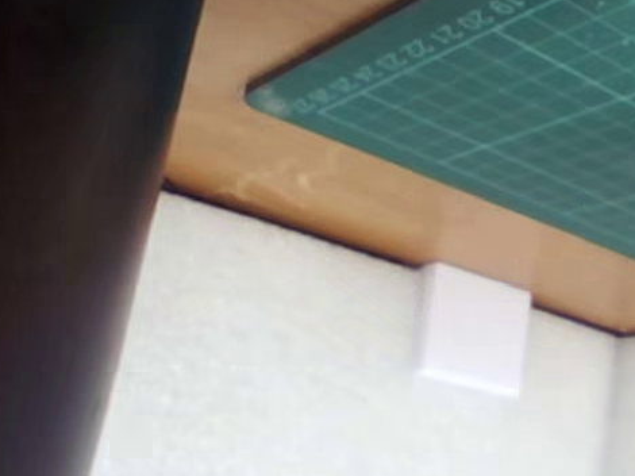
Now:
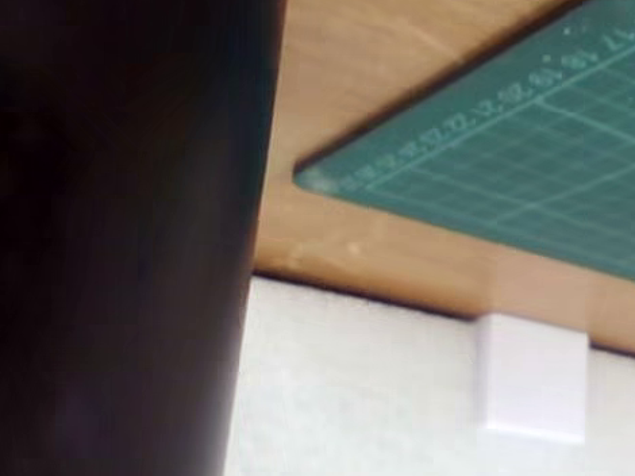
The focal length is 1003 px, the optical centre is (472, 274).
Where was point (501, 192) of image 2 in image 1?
[455, 129]
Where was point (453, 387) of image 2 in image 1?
[393, 331]
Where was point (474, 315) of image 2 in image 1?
[420, 263]
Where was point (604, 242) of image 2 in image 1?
[553, 192]
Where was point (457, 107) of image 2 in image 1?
[416, 30]
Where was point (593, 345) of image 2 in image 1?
[535, 304]
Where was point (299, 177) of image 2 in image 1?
[251, 96]
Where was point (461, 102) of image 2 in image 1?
[420, 24]
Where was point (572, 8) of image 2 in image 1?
out of view
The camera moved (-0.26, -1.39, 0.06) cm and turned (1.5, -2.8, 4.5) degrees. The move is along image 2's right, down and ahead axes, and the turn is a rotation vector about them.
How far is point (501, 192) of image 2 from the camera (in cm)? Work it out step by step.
In image 1: (455, 129)
Lens distortion: small
Corrected for the turn = (455, 129) rotated by (-1.5, 2.8, -4.5) degrees = (494, 156)
Parallax in y = 156 - 192 = -36 px
Pixels from centre = 156 - 274 = -118 px
Depth = (focal length * move down - pixels from centre * move ahead) / parallax = (1003 * (-1.39) - (-118) * 0.06) / (-36) = (-1394.17 - (-7.08)) / (-36) = -1387.09 / (-36) = 38.5 cm
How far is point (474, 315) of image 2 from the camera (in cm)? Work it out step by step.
In image 1: (420, 263)
Lens distortion: small
Corrected for the turn = (420, 263) rotated by (-1.5, 2.8, -4.5) degrees = (469, 291)
Parallax in y = 291 - 315 = -24 px
Pixels from centre = 291 - 274 = 17 px
Depth = (focal length * move down - pixels from centre * move ahead) / parallax = (1003 * (-1.39) - 17 * 0.06) / (-24) = (-1394.17 - 1.02) / (-24) = -1395.19 / (-24) = 58.1 cm
